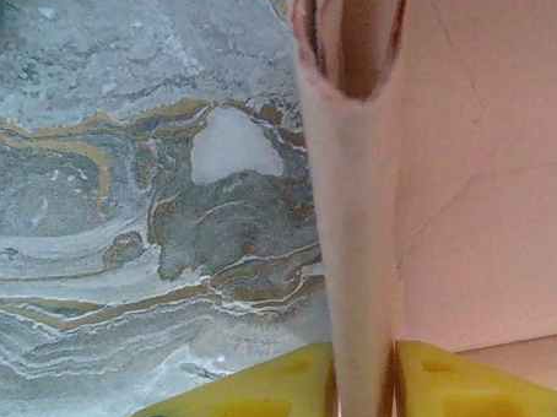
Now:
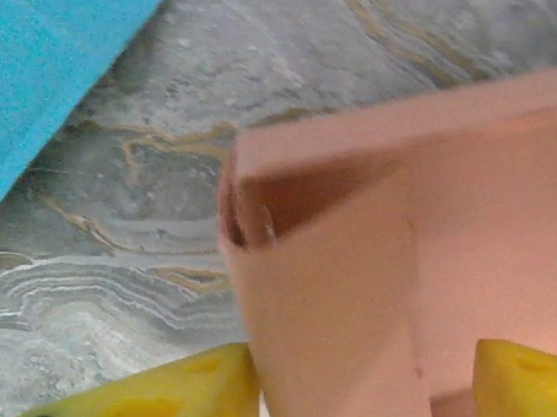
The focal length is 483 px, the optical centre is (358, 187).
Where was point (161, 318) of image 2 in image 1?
[7, 365]
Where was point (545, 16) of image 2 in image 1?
hidden
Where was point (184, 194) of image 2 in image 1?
[44, 202]
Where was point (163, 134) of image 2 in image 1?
[16, 125]
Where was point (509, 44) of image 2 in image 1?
hidden
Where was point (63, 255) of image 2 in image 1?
out of view
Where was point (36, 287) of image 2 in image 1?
out of view
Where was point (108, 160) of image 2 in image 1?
out of view
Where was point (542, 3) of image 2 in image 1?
out of view
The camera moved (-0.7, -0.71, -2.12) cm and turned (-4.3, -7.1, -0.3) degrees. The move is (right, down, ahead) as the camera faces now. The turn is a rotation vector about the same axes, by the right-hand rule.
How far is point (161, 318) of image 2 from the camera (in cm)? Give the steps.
Match in image 1: (7, 365)
Lens distortion: small
Without the rotation = (7, 365) rotated by (4.3, 7.1, 0.3) degrees = (97, 312)
Shift in x = 97 − 161 = -64 px
Pixels from centre = 97 − 358 = -261 px
Depth = (focal length × move right − pixels from centre × move ahead) ÷ shift = (483 × (-0.7) − (-261) × (-2.12)) ÷ (-64) = (-338.1 − 553.32) ÷ (-64) = -891.42 ÷ (-64) = 13.9 cm
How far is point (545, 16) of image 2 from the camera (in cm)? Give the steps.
Match in image 1: hidden, so can't triangulate
Depth by eye ≈ 14.3 cm
